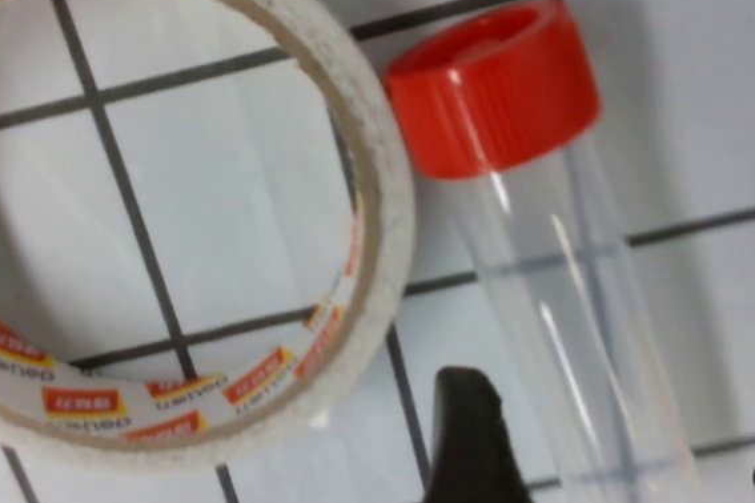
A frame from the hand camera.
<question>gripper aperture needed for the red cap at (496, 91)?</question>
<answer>2.8 cm.</answer>
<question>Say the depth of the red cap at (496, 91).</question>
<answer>11.2 cm.</answer>
